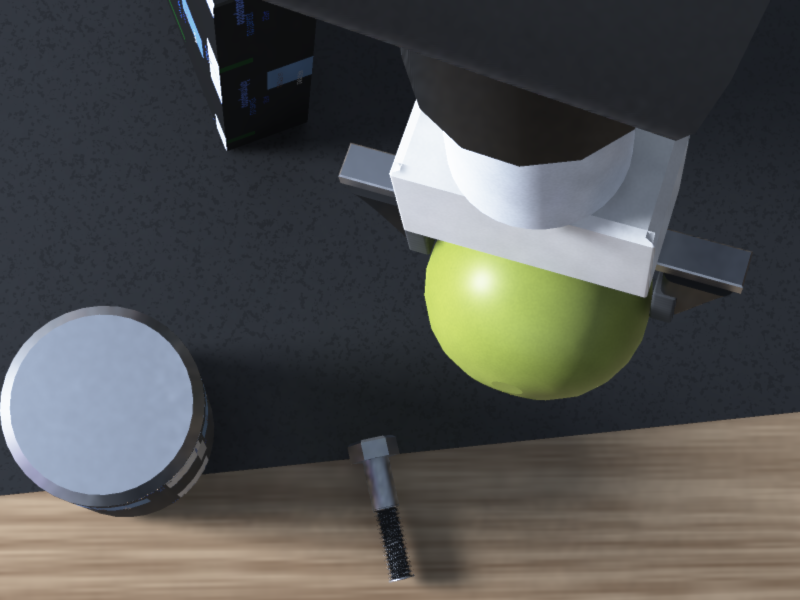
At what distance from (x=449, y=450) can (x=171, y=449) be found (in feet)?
0.526

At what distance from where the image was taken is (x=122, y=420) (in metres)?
0.552

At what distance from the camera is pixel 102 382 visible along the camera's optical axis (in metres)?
0.554

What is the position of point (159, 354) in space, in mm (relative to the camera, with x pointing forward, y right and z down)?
(558, -88, 20)

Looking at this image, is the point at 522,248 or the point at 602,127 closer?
the point at 602,127

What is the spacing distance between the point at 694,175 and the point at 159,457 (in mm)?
294

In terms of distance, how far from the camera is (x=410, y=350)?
2.223 feet

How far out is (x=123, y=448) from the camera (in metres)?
0.550

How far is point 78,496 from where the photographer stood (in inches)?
21.55

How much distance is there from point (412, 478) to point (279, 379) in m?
0.073

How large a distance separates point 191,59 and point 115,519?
20.8 cm

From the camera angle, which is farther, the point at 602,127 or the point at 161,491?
the point at 161,491

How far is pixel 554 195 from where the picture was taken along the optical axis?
1.195 ft

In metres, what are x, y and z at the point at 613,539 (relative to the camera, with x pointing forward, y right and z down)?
(0.671, 0.094, 0.106)

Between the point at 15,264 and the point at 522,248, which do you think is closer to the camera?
the point at 522,248

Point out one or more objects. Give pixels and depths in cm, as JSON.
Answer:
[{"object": "bolt", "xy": [384, 498], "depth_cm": 65.0}]

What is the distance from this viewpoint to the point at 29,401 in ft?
1.806

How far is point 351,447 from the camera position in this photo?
0.655m
